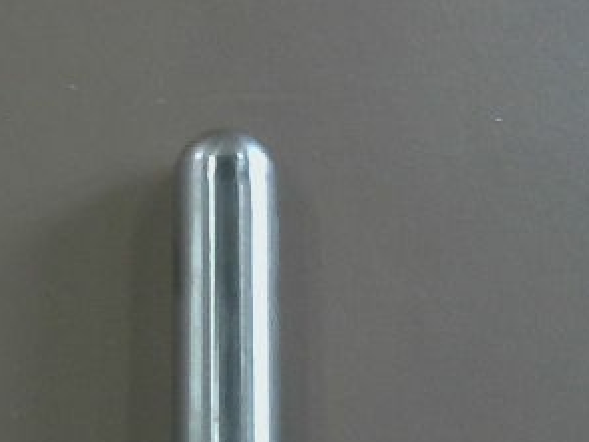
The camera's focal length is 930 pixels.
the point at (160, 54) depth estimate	0.241 meters.
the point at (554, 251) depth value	0.269 meters.
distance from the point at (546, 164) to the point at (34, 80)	0.144 meters.
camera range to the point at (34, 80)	0.233 meters.
